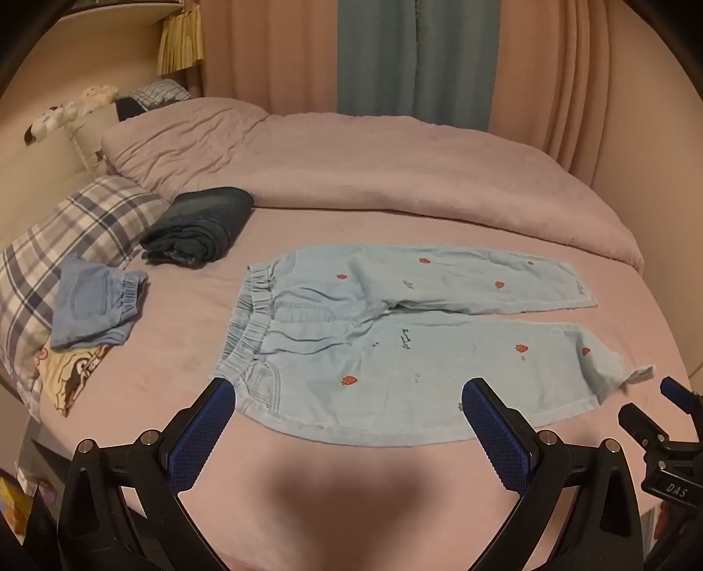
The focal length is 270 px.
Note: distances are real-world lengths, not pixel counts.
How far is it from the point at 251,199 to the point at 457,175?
1.540ft

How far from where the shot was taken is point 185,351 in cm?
31.2

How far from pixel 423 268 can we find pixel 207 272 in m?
0.365

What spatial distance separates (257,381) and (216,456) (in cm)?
9.7

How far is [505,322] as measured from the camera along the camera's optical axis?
32.4 centimetres

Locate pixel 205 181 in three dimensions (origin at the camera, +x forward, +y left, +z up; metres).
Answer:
(0.567, 0.363, 0.290)

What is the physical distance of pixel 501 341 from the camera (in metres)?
0.301

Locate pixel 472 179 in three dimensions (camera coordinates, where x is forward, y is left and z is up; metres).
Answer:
(0.522, -0.281, 0.263)

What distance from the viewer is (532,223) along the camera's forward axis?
46.6cm

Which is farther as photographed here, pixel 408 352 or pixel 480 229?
pixel 480 229

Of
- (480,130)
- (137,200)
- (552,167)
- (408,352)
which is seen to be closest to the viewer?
(408,352)

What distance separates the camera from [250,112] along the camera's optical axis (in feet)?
2.881

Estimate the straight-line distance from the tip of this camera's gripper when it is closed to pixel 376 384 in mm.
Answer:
156

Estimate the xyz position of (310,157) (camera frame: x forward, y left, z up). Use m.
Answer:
(0.621, 0.099, 0.354)

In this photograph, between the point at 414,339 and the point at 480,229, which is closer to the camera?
the point at 414,339

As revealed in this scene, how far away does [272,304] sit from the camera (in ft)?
1.125

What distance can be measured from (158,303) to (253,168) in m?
0.402

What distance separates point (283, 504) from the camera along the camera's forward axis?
0.185m

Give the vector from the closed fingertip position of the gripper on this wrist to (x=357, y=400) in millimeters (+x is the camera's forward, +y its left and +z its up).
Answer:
(128, -9, -72)

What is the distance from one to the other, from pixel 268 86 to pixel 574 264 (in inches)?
53.56

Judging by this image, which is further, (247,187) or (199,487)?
(247,187)

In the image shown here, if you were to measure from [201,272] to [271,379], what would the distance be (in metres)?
0.275

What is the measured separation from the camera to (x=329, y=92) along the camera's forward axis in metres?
0.949

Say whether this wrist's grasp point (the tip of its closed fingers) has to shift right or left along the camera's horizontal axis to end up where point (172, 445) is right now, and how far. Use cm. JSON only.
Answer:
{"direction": "left", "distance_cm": 5.4}

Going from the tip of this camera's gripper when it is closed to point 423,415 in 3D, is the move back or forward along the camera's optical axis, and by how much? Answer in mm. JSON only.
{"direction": "forward", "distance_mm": 115}

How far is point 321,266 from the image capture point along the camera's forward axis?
39.8 centimetres

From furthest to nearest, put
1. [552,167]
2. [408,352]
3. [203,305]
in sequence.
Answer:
[552,167] → [203,305] → [408,352]
